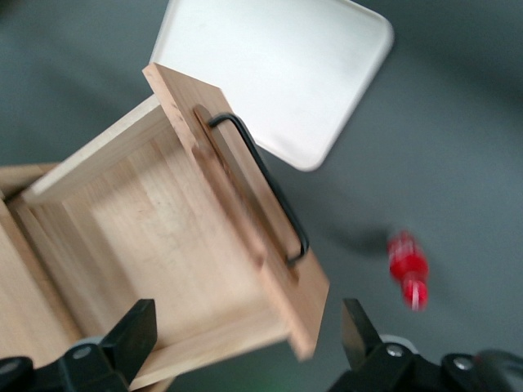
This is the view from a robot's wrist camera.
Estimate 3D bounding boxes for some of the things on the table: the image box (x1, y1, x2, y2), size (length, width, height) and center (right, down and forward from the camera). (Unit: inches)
- red bottle: [387, 230, 429, 311]; [2.1, 1.7, 7.2]; [8.2, 3.6, 17.9] in

